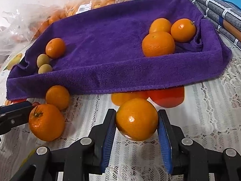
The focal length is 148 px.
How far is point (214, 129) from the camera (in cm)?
11.7
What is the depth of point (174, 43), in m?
0.17
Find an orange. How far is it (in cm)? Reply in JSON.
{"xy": [136, 119], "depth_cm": 9.7}
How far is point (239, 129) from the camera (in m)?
0.11
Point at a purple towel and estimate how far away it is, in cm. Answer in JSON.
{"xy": [109, 46], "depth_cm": 23.5}
